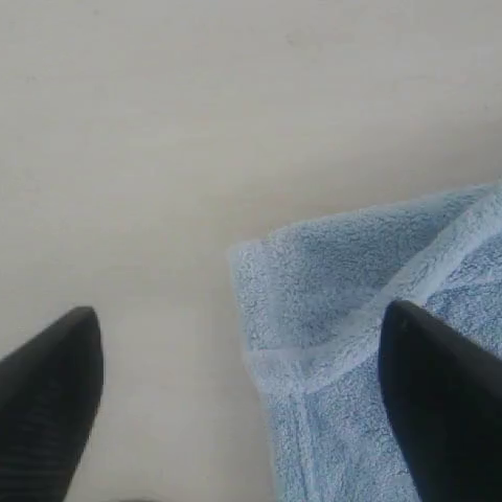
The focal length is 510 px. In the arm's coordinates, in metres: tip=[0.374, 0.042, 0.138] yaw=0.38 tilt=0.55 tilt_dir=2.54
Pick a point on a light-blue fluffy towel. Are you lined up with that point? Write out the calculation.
Light-blue fluffy towel: at (485, 255)
Where the gripper would land: (339, 315)
Gap right in the image: about 0.068 m
Gap up in the image: about 0.031 m
Image right, in the arm's axes = (cos(yaw), sin(yaw)) = (cos(0.38), sin(0.38)) = (0.929, 0.371)
Image up, in the arm's axes = (-sin(yaw), cos(yaw)) = (-0.371, 0.929)
Move = gap right * image right + gap up * image up = 0.068 * (0.929, 0.371) + 0.031 * (-0.371, 0.929) = (0.052, 0.054) m
Goal = tip + move = (0.374, 0.042) + (0.052, 0.054) = (0.426, 0.096) m
Length of the move = sqrt(0.052^2 + 0.054^2) = 0.075 m
Lined up (within 0.02 m)? 0.075 >= 0.02, so no
